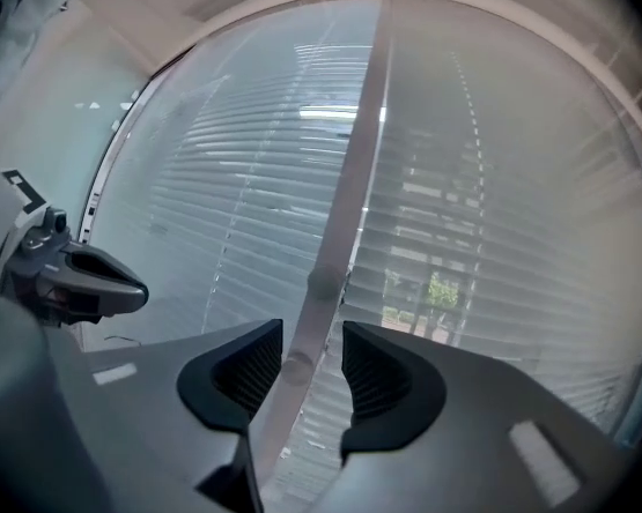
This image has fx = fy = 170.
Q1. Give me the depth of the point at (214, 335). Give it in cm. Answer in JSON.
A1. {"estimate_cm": 7.0}

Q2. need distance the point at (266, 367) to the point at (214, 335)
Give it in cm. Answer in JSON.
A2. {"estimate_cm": 3.4}

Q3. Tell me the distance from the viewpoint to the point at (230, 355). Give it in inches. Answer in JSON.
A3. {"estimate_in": 2.3}

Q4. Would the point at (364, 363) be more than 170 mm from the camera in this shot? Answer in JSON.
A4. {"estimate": false}

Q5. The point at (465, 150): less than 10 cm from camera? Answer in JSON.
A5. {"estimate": false}

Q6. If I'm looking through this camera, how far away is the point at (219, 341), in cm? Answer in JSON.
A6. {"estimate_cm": 6.7}

